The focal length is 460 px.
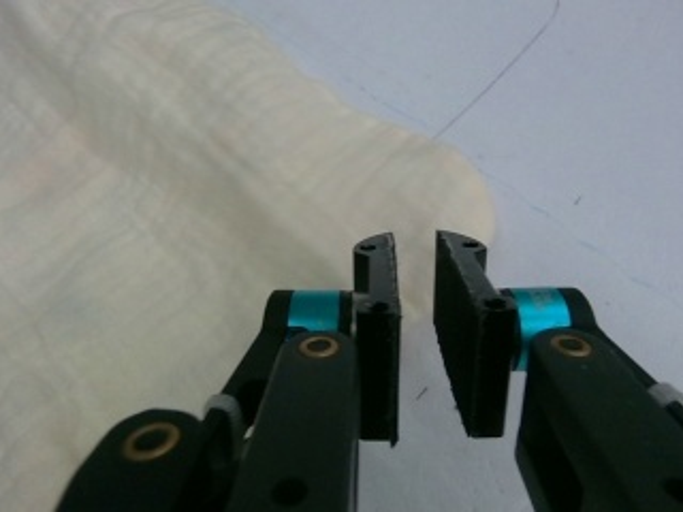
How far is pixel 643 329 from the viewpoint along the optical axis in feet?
0.462

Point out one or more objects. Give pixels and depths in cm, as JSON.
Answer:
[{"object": "cloth", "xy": [131, 214], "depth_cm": 16.2}]

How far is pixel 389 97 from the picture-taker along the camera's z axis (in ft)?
0.586

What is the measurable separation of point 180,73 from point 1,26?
8.3 centimetres

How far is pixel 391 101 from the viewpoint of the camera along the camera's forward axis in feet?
0.583

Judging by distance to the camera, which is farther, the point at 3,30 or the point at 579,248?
the point at 3,30

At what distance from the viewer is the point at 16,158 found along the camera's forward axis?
17.3 centimetres

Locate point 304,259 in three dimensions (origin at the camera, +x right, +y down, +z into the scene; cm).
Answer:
(-1.2, 0.1, 15.4)

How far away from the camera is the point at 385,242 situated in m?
0.107

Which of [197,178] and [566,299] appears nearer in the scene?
[566,299]

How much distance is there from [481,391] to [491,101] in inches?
5.25

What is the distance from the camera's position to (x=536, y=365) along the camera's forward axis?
67 mm

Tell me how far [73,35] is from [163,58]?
0.042 m

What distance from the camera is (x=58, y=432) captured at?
13.6 centimetres

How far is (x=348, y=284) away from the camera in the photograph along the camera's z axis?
147 millimetres

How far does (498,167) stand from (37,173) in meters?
0.165

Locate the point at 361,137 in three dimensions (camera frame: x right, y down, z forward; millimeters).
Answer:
(8, -44, 172)

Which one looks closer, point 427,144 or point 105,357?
point 105,357
